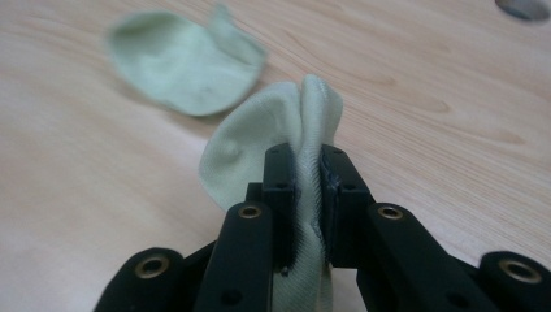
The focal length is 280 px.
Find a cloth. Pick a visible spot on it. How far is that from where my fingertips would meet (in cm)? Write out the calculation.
Where the fingertips would meet: at (297, 172), depth: about 11.2 cm
Cloth: at (191, 65), depth: about 19.6 cm
Ahead = object depth - fingertip depth = 19.6 - 11.2 = 8.4 cm
Right of the fingertips: about -6.7 cm
Down from the fingertips: about -6.9 cm
Straight-line distance = sqrt(ahead^2 + right^2 + down^2) = sqrt(8.4^2 + (-6.7)^2 + (-6.9)^2) = 12.8 cm
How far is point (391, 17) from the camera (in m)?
0.250
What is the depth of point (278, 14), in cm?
24.5
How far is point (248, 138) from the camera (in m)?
0.136
